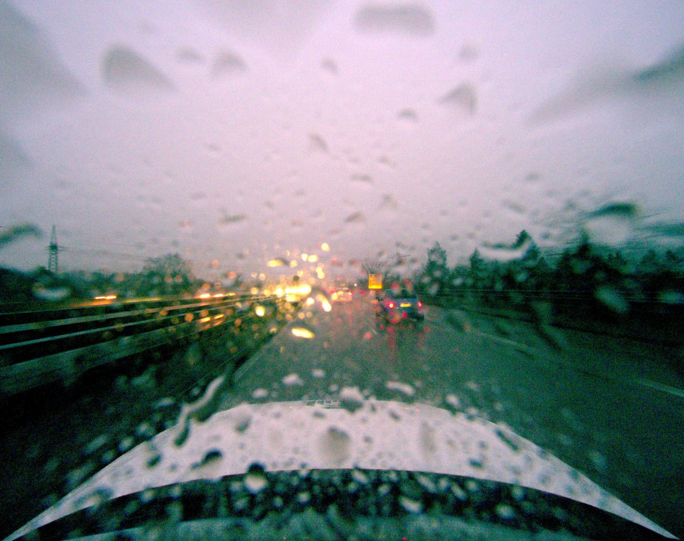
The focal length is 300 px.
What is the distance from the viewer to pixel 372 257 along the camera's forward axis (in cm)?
7124

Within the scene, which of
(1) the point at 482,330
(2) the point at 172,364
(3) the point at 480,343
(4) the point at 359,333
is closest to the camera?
(2) the point at 172,364

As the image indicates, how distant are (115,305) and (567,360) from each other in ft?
29.1

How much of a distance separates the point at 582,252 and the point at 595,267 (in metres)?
1.60

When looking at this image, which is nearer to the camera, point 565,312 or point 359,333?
point 565,312

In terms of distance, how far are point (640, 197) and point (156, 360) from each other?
2516cm

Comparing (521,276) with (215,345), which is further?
(521,276)

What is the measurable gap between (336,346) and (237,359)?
2.62m

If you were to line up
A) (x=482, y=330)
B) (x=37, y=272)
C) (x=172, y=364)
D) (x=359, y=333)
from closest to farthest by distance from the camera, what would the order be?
(x=172, y=364)
(x=482, y=330)
(x=37, y=272)
(x=359, y=333)

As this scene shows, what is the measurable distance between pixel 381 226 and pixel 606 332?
61863mm

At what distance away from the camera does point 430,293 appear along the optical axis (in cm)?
1191

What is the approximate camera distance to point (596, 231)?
1977 centimetres

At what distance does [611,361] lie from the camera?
6.17 metres

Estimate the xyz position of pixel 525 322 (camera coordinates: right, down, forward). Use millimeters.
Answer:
(7428, 2129, 12606)

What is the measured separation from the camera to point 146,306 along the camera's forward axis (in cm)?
664

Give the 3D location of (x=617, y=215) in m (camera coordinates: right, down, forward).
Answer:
(16.45, -3.20, 19.20)

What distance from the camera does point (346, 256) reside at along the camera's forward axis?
235 feet

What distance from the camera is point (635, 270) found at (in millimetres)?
22093

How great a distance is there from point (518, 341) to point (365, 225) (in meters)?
63.6

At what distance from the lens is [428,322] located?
1172 centimetres

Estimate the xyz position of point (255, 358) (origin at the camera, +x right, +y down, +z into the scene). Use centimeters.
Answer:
(-186, 184, 620)

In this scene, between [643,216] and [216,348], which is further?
[643,216]

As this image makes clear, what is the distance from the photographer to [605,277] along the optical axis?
17.0 metres
